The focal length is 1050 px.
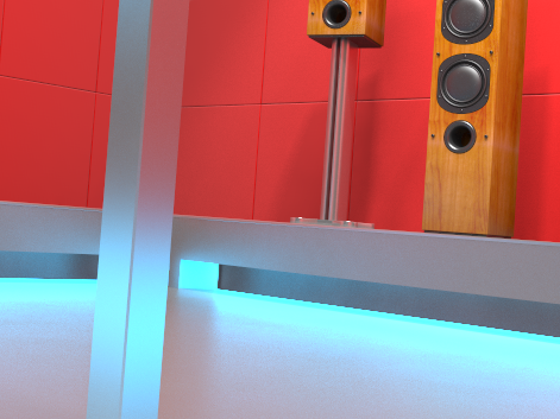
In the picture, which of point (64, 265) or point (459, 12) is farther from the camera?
point (64, 265)

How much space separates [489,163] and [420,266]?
41 cm

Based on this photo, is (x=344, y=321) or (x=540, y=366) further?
(x=344, y=321)

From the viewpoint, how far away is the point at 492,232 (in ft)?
10.5

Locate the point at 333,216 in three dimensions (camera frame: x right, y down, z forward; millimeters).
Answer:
(176, 23, 3574)

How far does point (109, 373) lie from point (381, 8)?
3.29 m

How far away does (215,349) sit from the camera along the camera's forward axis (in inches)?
78.7

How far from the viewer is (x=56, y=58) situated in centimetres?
427

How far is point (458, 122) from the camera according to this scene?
321 cm

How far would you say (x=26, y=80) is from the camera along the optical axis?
4165 mm

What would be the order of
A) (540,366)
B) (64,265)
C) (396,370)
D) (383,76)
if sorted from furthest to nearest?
1. (383,76)
2. (64,265)
3. (540,366)
4. (396,370)

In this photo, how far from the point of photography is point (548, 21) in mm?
3653

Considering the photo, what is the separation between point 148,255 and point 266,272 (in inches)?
123

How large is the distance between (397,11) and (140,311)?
145 inches

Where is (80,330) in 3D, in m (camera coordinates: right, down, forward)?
(-0.40, 0.25, 2.11)

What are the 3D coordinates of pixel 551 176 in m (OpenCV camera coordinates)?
(0.89, -0.11, 3.62)

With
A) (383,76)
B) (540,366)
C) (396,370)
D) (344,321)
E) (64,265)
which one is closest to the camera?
(396,370)

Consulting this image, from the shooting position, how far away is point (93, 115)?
174 inches

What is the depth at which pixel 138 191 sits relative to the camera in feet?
1.60

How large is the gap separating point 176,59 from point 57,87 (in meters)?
3.90

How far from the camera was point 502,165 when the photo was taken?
324 centimetres

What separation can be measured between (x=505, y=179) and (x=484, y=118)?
0.22m

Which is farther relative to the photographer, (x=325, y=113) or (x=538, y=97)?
(x=325, y=113)
